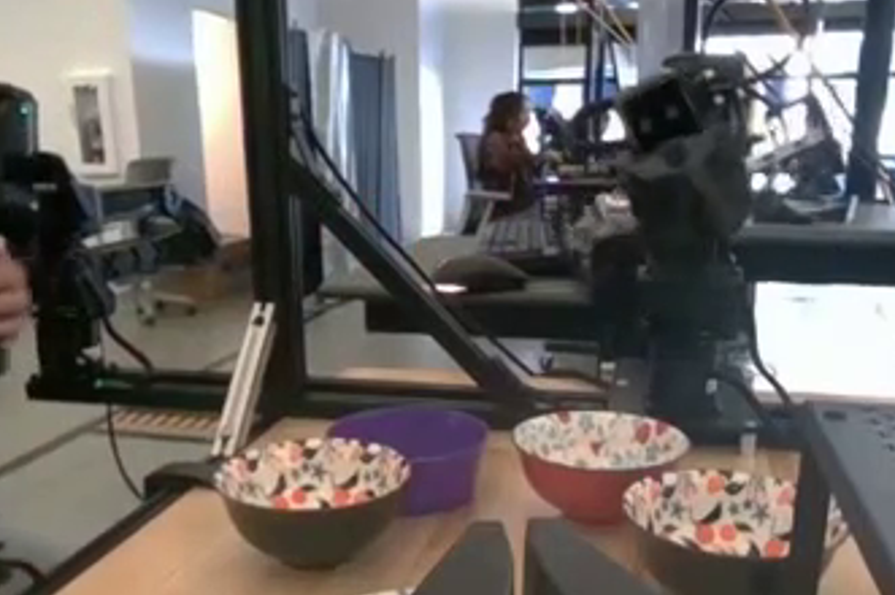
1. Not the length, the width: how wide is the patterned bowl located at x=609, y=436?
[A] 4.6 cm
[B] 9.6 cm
[B]
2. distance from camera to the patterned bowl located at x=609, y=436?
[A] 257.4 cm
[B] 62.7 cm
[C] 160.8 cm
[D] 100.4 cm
[B]
